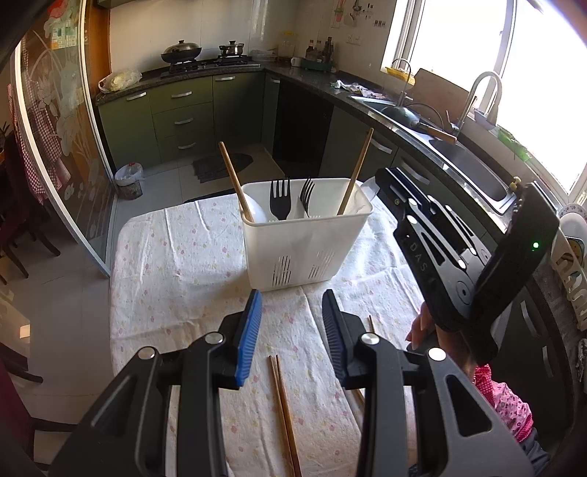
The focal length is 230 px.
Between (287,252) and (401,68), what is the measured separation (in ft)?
5.172

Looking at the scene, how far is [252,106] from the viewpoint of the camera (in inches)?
61.82

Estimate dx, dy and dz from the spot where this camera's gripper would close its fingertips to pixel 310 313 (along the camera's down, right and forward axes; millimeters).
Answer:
(71, 28, 189)

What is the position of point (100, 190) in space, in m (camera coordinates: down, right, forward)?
(-0.337, -1.283, 1.081)

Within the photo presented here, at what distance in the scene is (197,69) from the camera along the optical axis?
1193mm

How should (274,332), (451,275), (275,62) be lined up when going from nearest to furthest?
(451,275)
(274,332)
(275,62)

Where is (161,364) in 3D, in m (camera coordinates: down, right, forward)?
(0.043, -0.046, 0.061)

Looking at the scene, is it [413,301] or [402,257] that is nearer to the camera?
[413,301]

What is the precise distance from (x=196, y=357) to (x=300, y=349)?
0.828 ft

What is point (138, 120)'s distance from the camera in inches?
46.69

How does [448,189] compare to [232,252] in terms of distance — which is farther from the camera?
[448,189]

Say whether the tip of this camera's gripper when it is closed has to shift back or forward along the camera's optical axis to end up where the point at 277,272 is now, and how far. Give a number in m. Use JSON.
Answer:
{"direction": "forward", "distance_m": 0.163}

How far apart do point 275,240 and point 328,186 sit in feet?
0.326

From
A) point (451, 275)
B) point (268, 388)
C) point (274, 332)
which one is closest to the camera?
point (451, 275)

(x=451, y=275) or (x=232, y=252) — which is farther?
(x=232, y=252)

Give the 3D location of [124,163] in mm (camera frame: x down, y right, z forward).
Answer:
(-625, -1339, 1371)

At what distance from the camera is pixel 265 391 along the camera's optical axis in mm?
244

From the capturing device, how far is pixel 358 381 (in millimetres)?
65

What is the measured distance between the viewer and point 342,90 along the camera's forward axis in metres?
0.970

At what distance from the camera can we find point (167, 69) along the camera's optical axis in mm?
1248

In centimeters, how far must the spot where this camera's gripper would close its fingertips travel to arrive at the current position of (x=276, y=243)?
11.4

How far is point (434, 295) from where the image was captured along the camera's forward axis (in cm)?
11.7

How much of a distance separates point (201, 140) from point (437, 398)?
1.951 meters

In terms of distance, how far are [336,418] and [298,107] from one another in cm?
137.7

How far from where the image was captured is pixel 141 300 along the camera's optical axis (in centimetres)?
29.3

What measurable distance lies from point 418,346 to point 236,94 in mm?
1820

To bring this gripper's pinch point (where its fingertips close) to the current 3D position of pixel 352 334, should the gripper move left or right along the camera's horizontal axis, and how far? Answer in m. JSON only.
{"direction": "right", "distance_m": 0.025}
